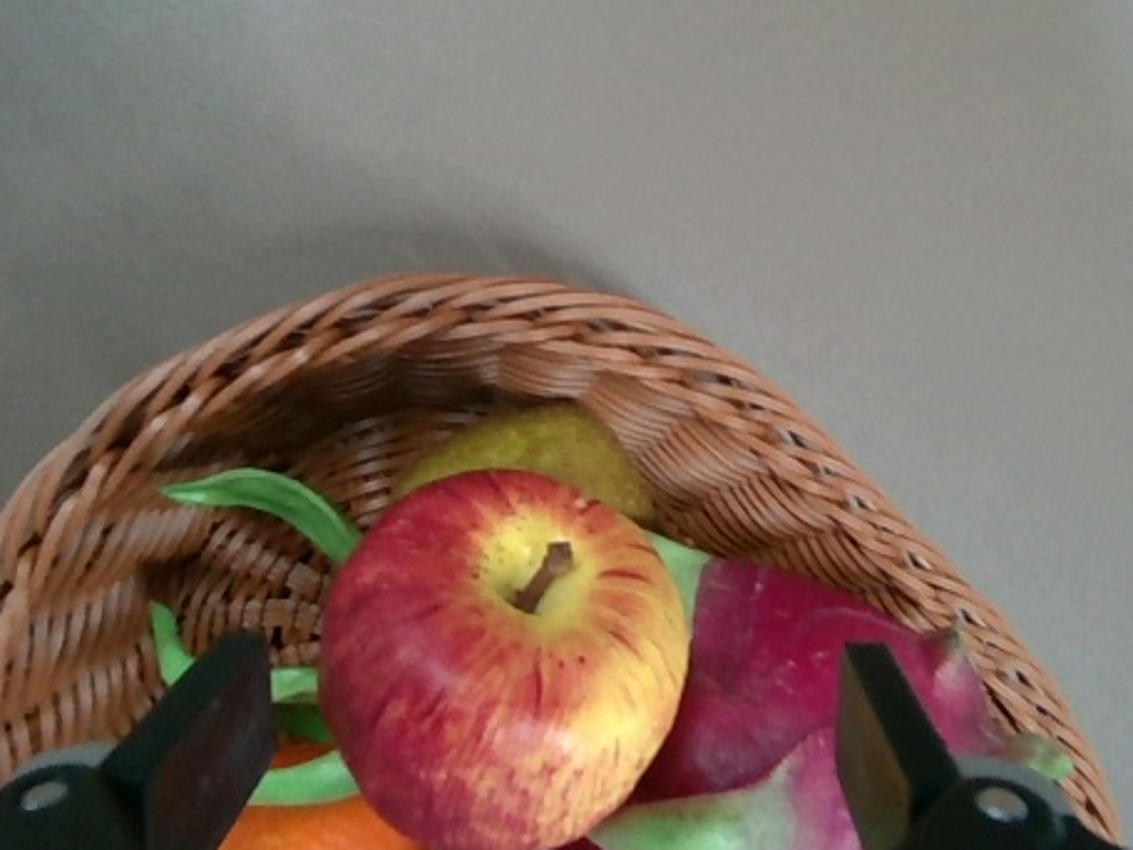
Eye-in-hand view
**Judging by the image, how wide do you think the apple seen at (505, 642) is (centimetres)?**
Best guess: 6.7 cm.

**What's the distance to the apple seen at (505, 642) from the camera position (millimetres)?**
I'd say 167 mm.

